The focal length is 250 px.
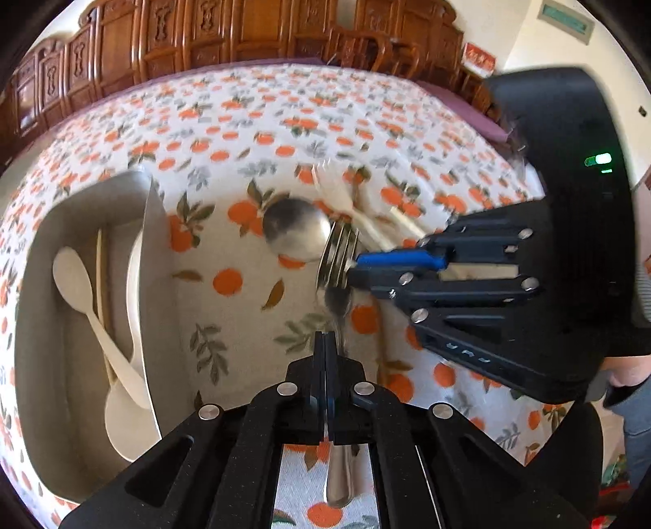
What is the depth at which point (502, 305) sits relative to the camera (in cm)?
8.5

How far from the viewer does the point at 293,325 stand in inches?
6.11

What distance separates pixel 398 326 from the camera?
16.6 centimetres

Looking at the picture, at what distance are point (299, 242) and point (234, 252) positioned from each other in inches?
1.94

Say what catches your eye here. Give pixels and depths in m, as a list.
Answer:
- metal fork (335, 261): 0.182 m
- grey tray (158, 252): 0.131 m

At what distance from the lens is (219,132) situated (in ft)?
0.822

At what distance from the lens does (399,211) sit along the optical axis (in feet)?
0.732

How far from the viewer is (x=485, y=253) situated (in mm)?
120

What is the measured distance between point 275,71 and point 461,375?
0.628m

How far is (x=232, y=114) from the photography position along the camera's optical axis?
0.277 m

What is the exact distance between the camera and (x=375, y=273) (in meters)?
0.147

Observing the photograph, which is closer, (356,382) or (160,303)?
(356,382)

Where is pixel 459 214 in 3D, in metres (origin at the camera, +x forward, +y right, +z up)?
(0.243, 0.149, 0.069)

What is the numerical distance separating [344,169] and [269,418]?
235 mm

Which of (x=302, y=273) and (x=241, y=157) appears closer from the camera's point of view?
(x=302, y=273)

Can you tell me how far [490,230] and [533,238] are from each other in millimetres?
29

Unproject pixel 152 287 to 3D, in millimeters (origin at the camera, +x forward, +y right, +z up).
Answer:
(110, -92, -5)

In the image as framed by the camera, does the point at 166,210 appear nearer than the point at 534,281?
No
